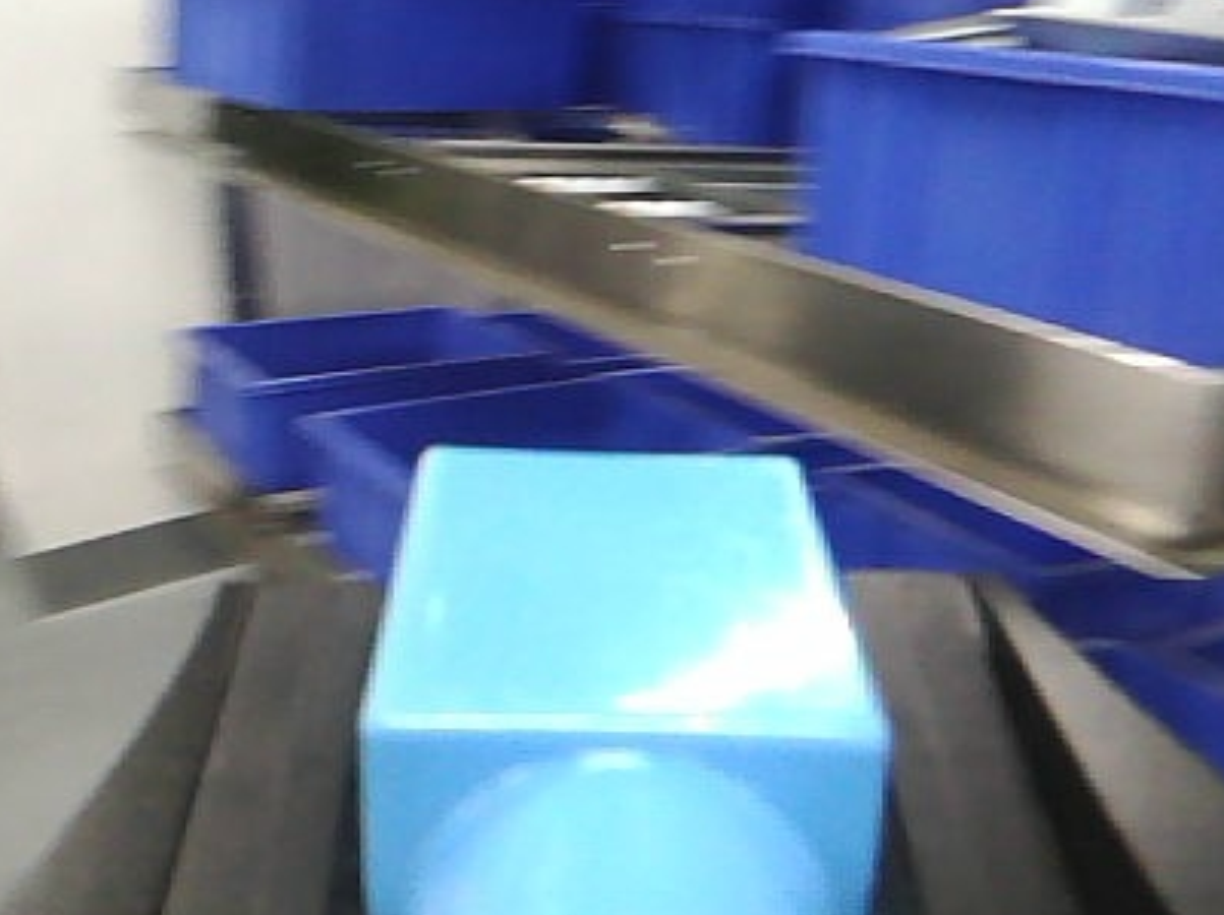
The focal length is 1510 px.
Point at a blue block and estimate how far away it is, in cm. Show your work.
Position in the image: (624, 739)
Endpoints: (361, 754), (886, 754)
Size in the image = 886 - 361 = 525 px
Actual size: about 3.0 cm
Depth = focal length * actual size / size in the image = 1510 * 3.0 / 525 = 8.6 cm
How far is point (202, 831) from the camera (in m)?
0.088
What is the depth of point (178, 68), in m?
1.928
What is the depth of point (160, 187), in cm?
234.7
